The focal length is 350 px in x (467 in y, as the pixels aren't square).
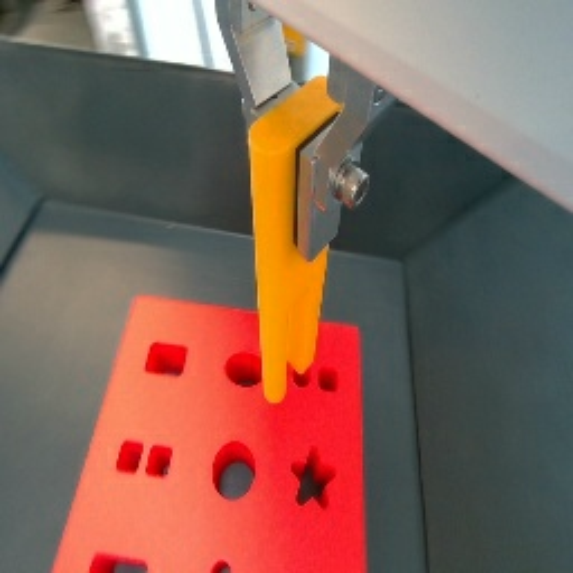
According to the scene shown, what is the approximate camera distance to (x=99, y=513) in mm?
270

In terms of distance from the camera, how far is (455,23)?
6.3cm

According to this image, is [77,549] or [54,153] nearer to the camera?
[77,549]

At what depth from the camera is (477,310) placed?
0.358 meters

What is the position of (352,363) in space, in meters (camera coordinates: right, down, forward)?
(0.070, 0.056, 0.339)

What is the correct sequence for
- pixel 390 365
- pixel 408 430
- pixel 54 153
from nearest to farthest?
pixel 408 430
pixel 390 365
pixel 54 153

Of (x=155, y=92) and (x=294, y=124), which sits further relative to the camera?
(x=155, y=92)

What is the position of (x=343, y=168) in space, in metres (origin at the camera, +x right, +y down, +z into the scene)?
(0.021, -0.029, 0.113)

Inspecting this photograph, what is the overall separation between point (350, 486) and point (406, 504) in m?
0.082

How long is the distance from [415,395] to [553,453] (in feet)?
0.427

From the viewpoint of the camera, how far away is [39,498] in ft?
1.040

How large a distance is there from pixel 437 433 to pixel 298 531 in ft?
0.529

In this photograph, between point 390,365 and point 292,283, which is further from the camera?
point 390,365

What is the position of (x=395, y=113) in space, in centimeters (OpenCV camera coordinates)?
(12.1, -13.7, 36.6)

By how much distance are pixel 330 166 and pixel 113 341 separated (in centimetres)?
34.9

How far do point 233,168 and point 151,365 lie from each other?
19.6cm

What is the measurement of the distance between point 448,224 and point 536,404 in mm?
187

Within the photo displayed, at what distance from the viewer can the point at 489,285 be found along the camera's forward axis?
1.174 feet

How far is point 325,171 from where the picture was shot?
0.383ft

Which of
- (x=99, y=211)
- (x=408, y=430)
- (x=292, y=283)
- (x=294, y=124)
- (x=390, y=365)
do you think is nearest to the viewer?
(x=294, y=124)

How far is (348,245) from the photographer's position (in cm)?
45.8

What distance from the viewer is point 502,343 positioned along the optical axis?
327 mm

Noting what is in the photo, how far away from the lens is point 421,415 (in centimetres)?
36.1
